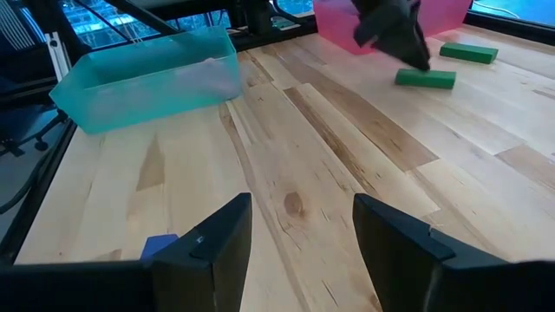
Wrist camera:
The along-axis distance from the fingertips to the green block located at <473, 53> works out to thirty-five centimetres.
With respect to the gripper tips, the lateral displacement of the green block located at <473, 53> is twenty-seven centimetres right.
